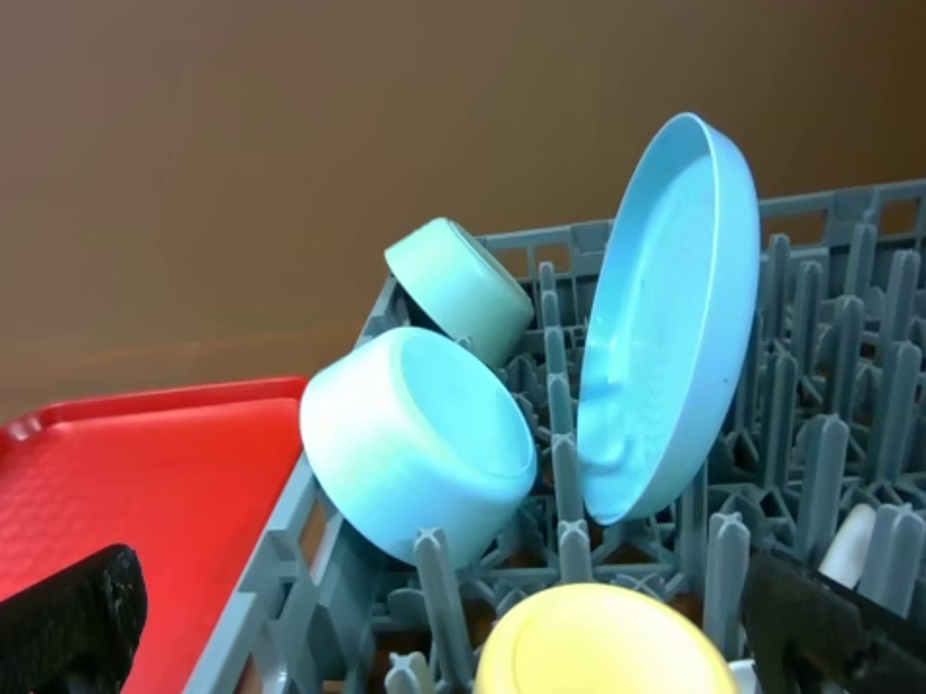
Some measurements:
fingertips nearer the small white bowl at 413,425 or the grey pegged dishwasher rack at 899,413	The small white bowl.
